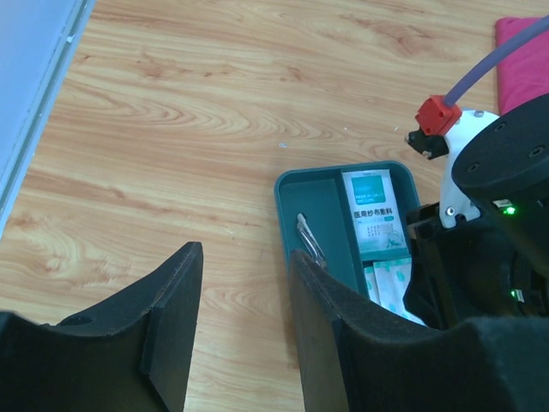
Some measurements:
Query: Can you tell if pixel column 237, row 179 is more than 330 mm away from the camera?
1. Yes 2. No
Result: 1
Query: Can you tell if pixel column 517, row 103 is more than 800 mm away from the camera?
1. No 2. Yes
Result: 1
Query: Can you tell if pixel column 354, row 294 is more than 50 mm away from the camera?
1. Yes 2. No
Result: 1
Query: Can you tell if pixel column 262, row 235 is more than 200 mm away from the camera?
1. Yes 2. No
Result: 1
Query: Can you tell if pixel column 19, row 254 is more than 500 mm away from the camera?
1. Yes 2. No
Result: 2
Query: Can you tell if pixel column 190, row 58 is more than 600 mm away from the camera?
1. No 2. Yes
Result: 1
